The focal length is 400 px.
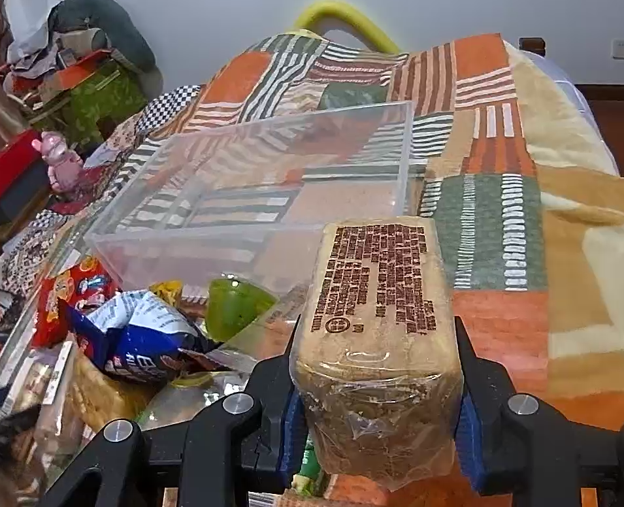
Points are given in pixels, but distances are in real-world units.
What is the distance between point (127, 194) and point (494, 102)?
0.514m

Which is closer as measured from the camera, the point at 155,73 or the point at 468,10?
the point at 468,10

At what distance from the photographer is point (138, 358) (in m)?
0.189

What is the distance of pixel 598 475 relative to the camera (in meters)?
0.055

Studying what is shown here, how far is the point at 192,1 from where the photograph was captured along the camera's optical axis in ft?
4.855

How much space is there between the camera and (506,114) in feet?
1.659

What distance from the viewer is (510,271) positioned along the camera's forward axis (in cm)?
24.7

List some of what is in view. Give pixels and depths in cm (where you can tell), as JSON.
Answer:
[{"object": "green cup", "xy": [238, 308], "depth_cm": 25.4}, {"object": "crumpled blue chip bag", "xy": [140, 334], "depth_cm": 19.4}, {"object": "clear plastic bin", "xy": [257, 190]}, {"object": "patchwork bedspread", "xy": [617, 321], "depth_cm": 19.5}, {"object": "red snack bag", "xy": [65, 298]}, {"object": "clear-wrapped biscuit pack", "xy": [378, 321]}]

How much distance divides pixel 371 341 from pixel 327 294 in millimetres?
20

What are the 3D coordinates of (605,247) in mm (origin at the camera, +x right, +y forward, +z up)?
(207, 233, 1)

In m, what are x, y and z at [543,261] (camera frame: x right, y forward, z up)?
(0.156, 0.243, -0.007)

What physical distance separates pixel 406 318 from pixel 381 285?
0.014m

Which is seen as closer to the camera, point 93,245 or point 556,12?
point 93,245

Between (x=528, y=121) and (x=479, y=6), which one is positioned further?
(x=479, y=6)

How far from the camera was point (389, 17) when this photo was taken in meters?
1.405

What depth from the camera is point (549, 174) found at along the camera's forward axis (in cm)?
30.7

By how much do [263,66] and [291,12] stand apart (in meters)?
0.862

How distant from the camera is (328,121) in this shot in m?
0.346
